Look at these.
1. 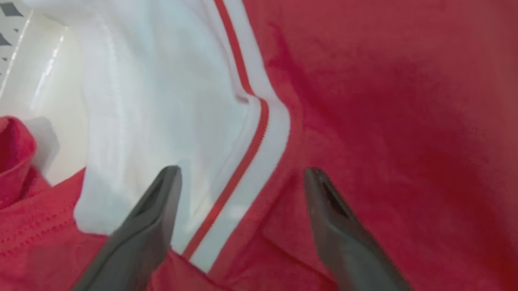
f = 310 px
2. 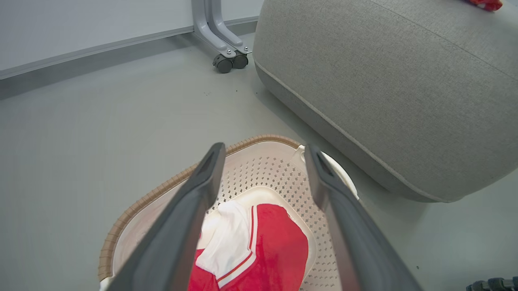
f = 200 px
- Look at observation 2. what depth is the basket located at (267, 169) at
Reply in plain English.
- Estimated at 37.9 centimeters.
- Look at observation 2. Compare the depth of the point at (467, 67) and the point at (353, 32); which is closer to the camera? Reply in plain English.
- Looks like the point at (467, 67).
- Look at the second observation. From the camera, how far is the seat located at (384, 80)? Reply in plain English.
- Close to 30.9 centimeters.
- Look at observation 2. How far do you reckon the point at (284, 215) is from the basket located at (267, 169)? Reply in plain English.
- Around 9.0 centimeters, point to point.
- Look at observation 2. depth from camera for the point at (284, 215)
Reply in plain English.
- The depth is 36.4 centimeters.
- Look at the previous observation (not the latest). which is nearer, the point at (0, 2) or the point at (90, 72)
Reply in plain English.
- The point at (0, 2).
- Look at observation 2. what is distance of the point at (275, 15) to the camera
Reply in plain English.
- I'd estimate 41.7 centimeters.
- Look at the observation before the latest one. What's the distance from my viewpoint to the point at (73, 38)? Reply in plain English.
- Around 12.3 centimeters.
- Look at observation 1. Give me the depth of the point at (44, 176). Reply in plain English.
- Somewhere near 11.7 centimeters.
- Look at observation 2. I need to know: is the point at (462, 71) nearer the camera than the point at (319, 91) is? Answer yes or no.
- Yes
